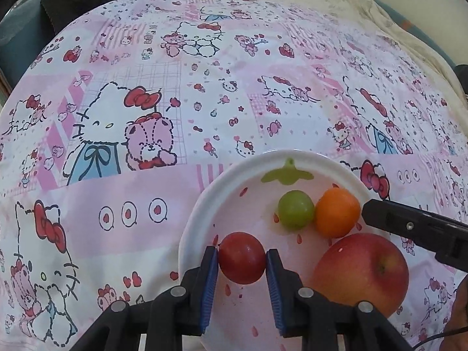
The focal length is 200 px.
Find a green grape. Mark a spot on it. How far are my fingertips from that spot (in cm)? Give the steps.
Where the fingertips would meet: at (240, 255), depth: about 13.1 cm
Green grape: at (296, 209), depth: about 15.5 cm
Ahead = object depth - fingertip depth = 15.5 - 13.1 = 2.4 cm
Right of the fingertips: about 4.4 cm
Down from the fingertips: about -2.9 cm
Distance = sqrt(ahead^2 + right^2 + down^2) = sqrt(2.4^2 + 4.4^2 + (-2.9)^2) = 5.8 cm
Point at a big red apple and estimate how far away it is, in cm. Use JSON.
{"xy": [360, 274], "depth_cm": 10.6}
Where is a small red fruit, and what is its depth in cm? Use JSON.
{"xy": [242, 255], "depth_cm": 11.1}
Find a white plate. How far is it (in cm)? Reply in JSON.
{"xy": [191, 229], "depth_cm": 13.3}
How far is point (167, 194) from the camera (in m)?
0.144
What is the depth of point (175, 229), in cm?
14.0
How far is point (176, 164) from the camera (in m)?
0.150
